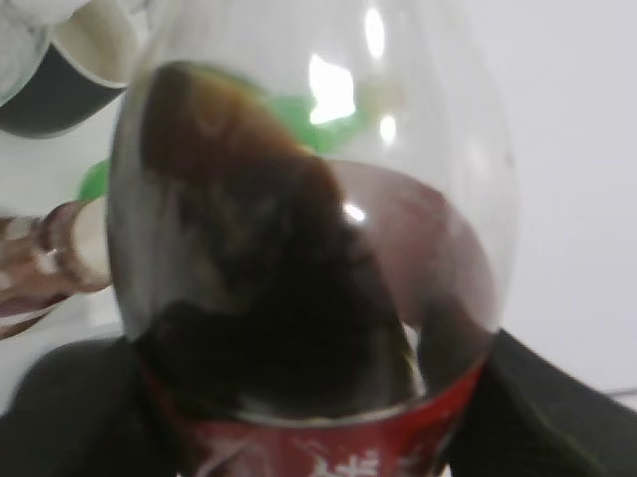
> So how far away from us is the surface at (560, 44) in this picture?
0.429 metres.
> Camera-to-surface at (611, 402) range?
0.071 metres.
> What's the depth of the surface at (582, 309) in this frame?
0.439 metres.
